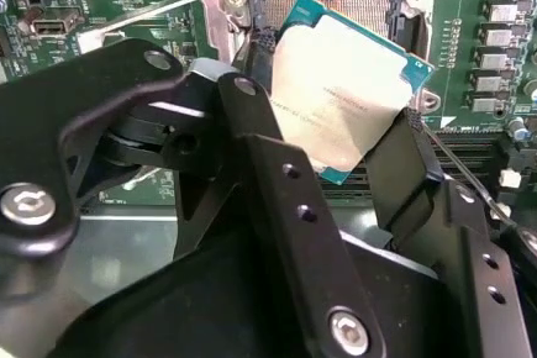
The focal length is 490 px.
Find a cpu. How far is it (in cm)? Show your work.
Location: (345, 91)
Opposite edges: (273, 59), (387, 127)
Size in pixels = sqrt((387 - 273)^2 + (127 - 59)^2) = 133 px
Actual size: about 4.3 cm
Depth = focal length * actual size / size in pixels = 490 * 4.3 / 133 = 15.8 cm
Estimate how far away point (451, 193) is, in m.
0.12
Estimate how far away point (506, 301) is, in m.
0.09
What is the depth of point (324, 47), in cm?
14.2
